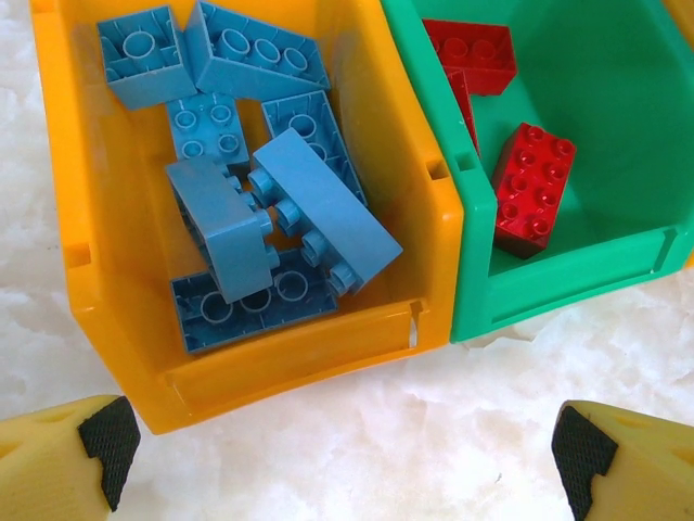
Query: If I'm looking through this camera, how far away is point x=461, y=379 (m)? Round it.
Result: Somewhere near 0.20 m.
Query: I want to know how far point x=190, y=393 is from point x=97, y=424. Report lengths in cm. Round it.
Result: Roughly 7 cm in a straight line.
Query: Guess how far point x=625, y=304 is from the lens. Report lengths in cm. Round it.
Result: Its depth is about 23 cm.
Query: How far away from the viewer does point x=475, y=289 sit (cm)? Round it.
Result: 16 cm or so.
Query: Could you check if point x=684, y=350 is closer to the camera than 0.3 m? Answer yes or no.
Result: Yes
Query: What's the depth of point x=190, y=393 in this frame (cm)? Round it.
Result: Depth: 15 cm.
